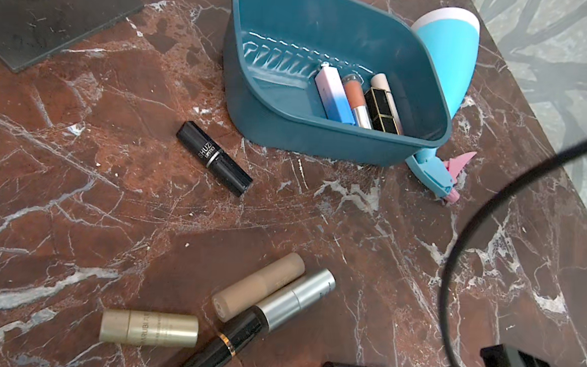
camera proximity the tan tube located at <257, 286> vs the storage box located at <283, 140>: the tan tube
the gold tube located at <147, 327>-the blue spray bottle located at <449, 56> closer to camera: the gold tube
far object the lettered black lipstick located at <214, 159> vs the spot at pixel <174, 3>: the spot at pixel <174, 3>
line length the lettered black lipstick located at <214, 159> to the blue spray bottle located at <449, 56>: 0.319 m
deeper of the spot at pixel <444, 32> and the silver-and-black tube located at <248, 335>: the spot at pixel <444, 32>
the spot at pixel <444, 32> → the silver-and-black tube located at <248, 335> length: 0.406 m
